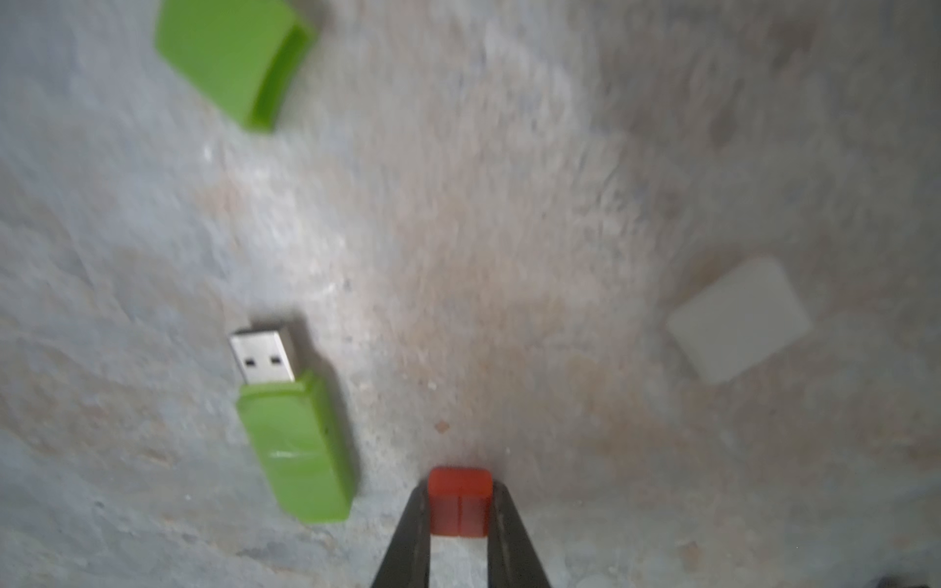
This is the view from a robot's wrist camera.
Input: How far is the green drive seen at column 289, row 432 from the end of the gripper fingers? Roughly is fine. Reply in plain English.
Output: Straight-line range from the fingertips to the green drive seen at column 289, row 432: 0.05 m.
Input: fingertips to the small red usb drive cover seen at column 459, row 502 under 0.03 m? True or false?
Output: true
